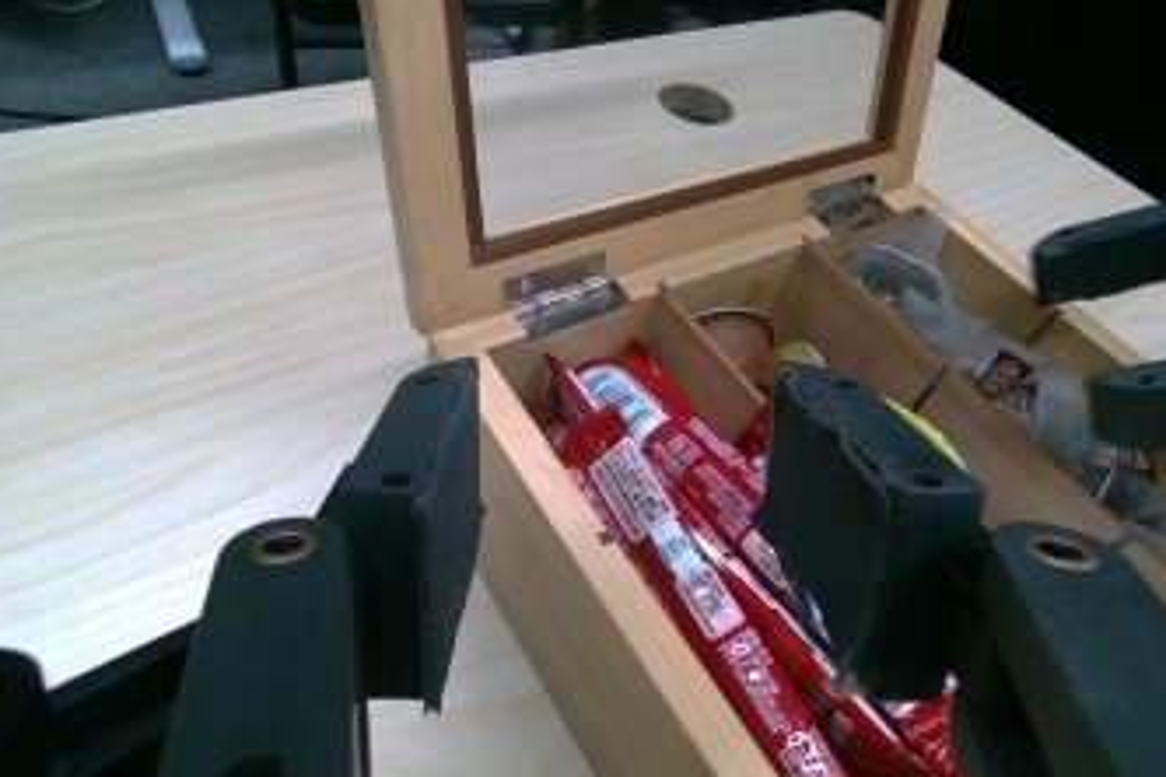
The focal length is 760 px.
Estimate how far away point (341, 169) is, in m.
0.39
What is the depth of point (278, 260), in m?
0.34
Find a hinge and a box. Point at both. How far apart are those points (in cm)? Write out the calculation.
Hinge: at (561, 295), depth ≈ 24.3 cm
Box: at (726, 236), depth ≈ 27.3 cm
Difference in the image plane ≈ 6.4 cm
Depth difference = 27.3 − 24.3 = 3.0 cm
Total distance = √(difference in the image plane² + depth difference²) = √(6.4² + 3.0²) = 7.1 cm
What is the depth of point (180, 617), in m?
0.23
